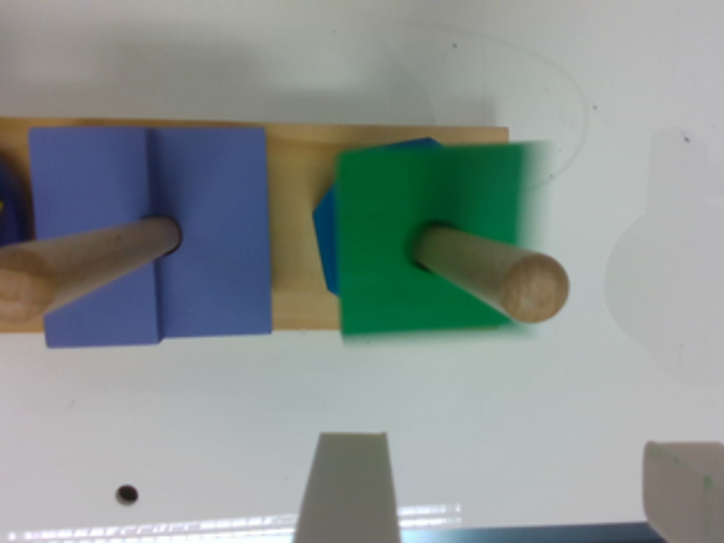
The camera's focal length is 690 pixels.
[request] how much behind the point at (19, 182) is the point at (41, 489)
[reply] ~1.7in
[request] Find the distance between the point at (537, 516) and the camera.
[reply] ~13.3in
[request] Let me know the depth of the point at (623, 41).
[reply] ~12.2in
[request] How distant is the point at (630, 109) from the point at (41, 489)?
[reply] ~12.4in
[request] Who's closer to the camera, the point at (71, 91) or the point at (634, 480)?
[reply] the point at (71, 91)
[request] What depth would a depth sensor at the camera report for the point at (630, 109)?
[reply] ~12.3in
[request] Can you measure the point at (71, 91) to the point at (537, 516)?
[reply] ~11.3in
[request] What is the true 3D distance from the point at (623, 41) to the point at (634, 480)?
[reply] ~8.1in
